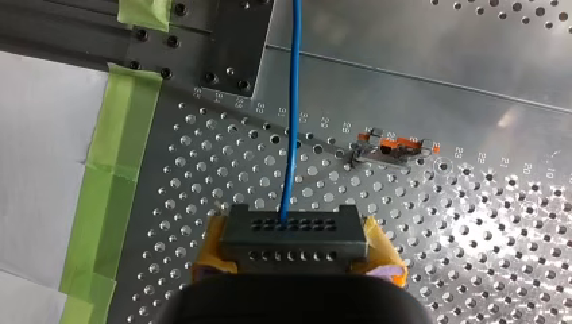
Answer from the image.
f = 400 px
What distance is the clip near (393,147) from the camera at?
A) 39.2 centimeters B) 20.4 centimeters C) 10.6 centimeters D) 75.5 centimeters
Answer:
B)
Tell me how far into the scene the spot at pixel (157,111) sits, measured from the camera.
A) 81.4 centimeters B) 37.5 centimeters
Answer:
B)
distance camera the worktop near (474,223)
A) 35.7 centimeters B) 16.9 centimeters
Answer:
A)
